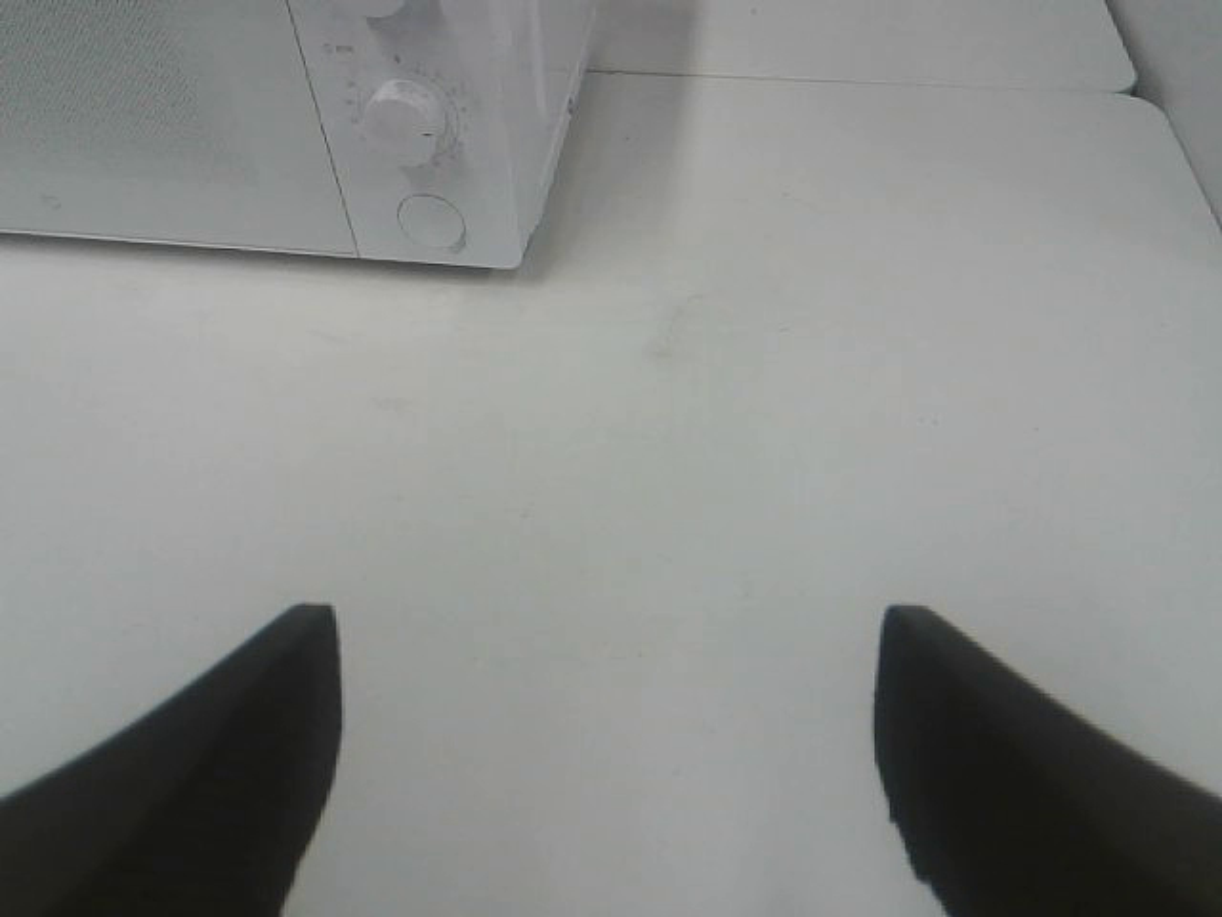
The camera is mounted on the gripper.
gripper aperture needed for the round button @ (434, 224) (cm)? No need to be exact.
4 cm
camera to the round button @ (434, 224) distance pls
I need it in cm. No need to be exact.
51 cm
